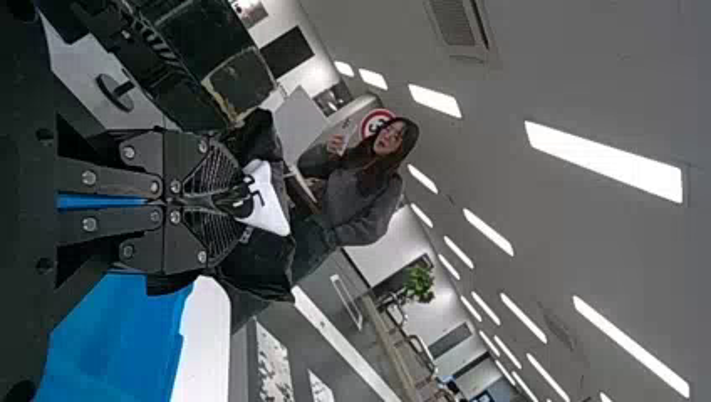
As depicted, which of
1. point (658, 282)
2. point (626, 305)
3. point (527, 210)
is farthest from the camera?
point (527, 210)

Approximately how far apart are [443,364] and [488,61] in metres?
7.12

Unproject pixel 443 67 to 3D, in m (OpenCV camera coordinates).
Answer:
(0.855, -1.362, 3.744)

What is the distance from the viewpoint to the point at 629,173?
7.517 ft

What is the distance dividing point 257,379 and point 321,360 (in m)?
1.44

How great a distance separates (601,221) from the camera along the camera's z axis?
9.580 ft

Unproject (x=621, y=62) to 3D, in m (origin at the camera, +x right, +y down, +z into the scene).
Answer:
(1.406, -0.740, 1.945)

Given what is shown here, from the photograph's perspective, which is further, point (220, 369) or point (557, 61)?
point (557, 61)

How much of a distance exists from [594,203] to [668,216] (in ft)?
1.91

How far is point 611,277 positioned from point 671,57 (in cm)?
216.9

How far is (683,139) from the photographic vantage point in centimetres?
188.1

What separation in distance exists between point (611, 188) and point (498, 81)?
1.20m

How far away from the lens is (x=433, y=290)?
828.9cm

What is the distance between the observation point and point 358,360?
4816 millimetres

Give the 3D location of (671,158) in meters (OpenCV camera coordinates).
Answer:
(1.725, -0.230, 2.000)

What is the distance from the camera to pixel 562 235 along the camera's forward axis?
353.2 cm

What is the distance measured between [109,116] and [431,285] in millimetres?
7146

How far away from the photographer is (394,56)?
4.68 m

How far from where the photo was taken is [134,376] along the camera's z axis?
382mm

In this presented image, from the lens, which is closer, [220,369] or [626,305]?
[220,369]

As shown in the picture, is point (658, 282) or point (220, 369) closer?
point (220, 369)

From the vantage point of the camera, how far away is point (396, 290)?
8.24m

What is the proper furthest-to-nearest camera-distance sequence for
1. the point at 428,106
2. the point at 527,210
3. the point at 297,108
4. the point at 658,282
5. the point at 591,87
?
the point at 428,106, the point at 527,210, the point at 658,282, the point at 591,87, the point at 297,108
